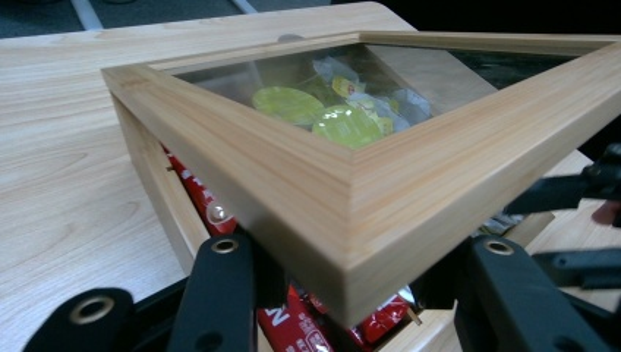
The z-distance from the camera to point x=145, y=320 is 62 millimeters.
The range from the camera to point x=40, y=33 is 1284 millimeters.
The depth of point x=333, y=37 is 298 millimeters.
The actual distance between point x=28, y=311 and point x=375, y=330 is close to 198 millimeters.
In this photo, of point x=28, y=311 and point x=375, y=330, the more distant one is point x=28, y=311.
